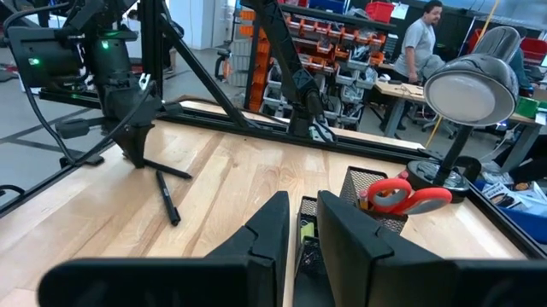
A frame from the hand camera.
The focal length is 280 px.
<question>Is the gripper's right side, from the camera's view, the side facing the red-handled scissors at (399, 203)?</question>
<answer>yes</answer>
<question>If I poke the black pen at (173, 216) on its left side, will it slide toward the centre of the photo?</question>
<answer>yes</answer>
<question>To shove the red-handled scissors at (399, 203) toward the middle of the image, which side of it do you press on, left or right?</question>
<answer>right</answer>
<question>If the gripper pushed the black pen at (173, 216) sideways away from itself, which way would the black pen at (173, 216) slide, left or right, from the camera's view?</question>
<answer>left</answer>
